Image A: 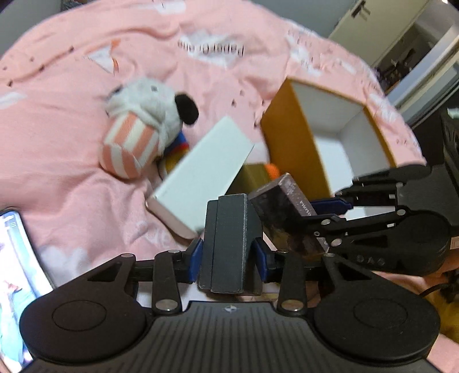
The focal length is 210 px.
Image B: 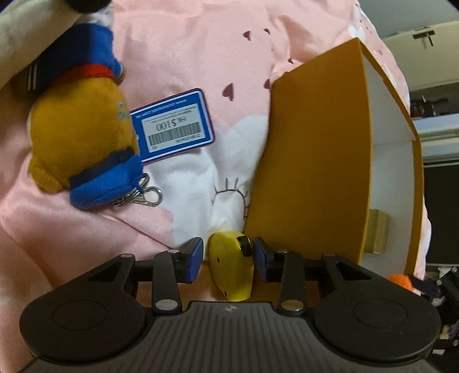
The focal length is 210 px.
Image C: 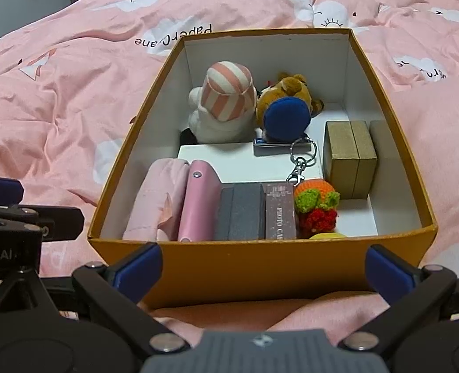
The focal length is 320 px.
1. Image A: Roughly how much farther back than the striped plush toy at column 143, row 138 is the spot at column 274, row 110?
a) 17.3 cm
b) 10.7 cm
a) 17.3 cm
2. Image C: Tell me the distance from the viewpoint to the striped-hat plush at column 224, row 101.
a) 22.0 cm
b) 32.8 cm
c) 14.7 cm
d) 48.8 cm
b) 32.8 cm
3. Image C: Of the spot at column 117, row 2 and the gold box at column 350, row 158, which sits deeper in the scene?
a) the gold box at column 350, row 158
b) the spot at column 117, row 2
b) the spot at column 117, row 2
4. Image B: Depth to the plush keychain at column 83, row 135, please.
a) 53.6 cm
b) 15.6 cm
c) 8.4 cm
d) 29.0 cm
c) 8.4 cm
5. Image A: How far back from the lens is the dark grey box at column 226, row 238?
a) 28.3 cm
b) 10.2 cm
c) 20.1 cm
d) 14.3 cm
d) 14.3 cm
